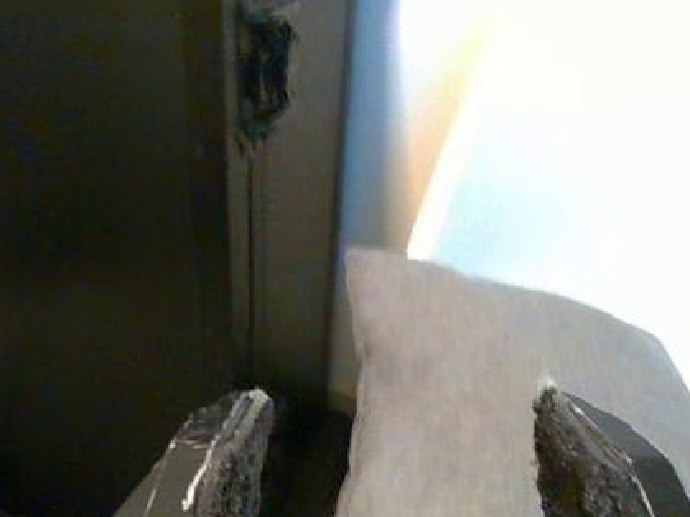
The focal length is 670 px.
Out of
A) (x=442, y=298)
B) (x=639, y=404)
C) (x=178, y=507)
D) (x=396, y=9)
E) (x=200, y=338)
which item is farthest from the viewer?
(x=396, y=9)

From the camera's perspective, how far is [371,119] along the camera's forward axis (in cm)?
82.8

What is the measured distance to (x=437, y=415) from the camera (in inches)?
14.75

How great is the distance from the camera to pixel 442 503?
0.32m

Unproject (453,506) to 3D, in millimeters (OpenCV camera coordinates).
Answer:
(51, 118, 320)

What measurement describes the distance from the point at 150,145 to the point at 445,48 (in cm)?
40.9

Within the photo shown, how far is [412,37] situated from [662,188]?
32.5cm

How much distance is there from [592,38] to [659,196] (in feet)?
0.46

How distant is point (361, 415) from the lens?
41.4 centimetres

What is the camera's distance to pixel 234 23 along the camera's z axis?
0.43 m

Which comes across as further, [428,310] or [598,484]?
[428,310]

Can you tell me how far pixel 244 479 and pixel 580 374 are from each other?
1.142 feet

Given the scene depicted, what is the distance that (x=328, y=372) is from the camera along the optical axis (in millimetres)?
951

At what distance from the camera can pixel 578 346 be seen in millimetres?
435

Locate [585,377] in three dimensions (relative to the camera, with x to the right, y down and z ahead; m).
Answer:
(0.139, 0.070, 0.403)

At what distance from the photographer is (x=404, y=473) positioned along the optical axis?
34.8 centimetres

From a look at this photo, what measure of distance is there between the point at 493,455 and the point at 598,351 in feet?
0.43

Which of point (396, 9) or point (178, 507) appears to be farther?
point (396, 9)

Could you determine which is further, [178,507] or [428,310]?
[428,310]

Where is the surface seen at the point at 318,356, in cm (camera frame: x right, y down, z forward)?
(-3.5, 12.8, 88.0)

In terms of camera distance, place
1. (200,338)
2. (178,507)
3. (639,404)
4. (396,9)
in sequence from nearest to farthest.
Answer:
(178,507) → (639,404) → (200,338) → (396,9)

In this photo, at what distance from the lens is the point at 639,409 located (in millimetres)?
394

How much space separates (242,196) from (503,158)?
211 millimetres
